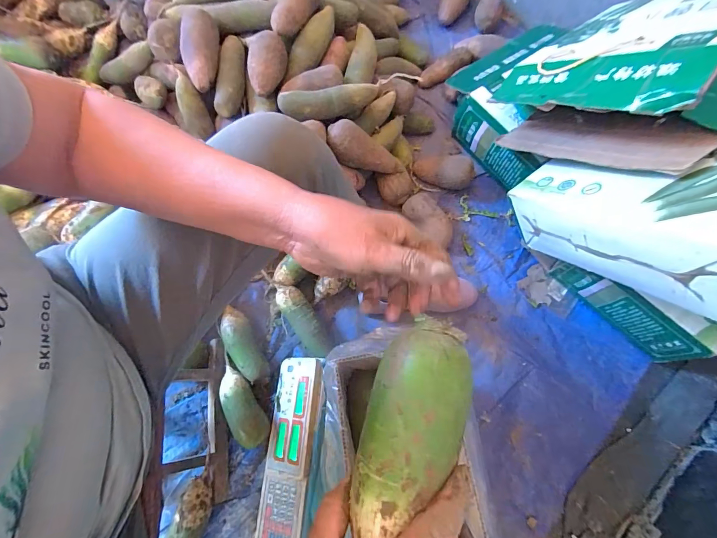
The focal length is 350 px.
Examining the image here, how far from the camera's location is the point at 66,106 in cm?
25.4

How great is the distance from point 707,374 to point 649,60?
1.799ft

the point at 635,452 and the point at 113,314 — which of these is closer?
the point at 113,314

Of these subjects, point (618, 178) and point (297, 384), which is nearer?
point (618, 178)

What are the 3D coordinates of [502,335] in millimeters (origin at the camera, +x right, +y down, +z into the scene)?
(295, 137, 711)

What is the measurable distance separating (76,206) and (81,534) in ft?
2.01

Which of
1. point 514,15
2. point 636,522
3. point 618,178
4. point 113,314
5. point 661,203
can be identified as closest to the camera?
point 113,314

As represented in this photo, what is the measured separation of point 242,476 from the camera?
618 millimetres

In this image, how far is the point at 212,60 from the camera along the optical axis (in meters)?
0.67

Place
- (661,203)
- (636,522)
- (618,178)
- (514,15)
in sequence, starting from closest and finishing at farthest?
(661,203) < (618,178) < (636,522) < (514,15)

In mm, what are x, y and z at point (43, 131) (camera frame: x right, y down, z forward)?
(-229, -100, 252)

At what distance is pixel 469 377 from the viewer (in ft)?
0.74

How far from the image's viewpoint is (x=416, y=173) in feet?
2.62

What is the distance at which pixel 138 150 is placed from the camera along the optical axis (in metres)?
0.25

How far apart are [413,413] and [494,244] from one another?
2.111 feet

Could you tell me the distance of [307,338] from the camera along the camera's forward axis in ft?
2.23

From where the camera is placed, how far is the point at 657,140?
502mm

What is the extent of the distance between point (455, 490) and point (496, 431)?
519 millimetres

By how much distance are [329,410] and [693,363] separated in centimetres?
70.2

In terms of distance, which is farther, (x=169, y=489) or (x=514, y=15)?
(x=514, y=15)

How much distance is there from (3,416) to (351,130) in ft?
2.07

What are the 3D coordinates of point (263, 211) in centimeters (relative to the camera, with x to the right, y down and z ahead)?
(-6.6, -4.0, 24.2)

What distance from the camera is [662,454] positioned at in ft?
2.02
